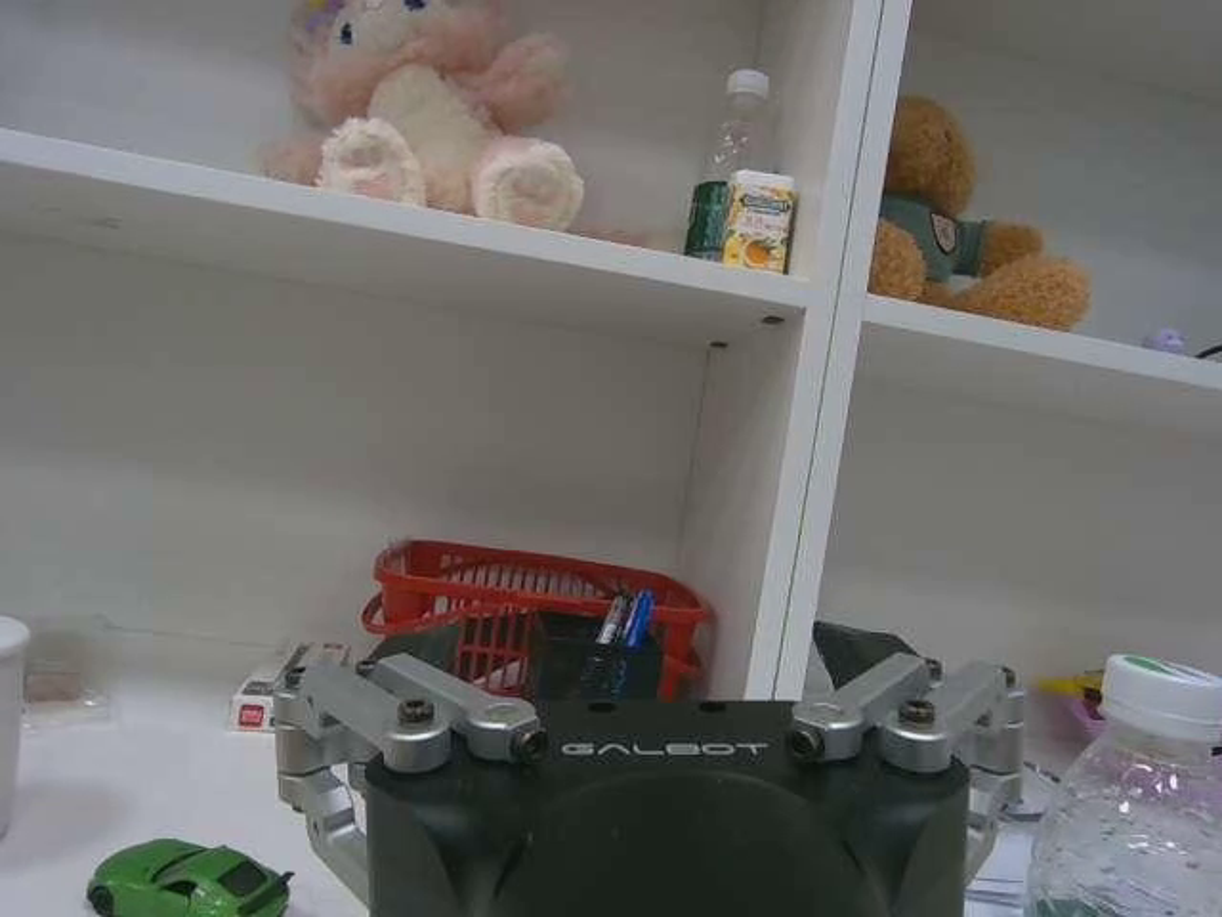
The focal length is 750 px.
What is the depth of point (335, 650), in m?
0.623
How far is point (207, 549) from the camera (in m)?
0.660
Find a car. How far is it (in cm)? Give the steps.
Position in the image: (188, 879)
Edge pixels: (92, 877), (291, 877)
Apparent size = 291 - 92 = 199 px
Real size: about 7.8 cm
Depth = focal length * real size / apparent size = 750 * 7.8 / 199 = 29.4 cm
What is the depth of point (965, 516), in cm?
74.9
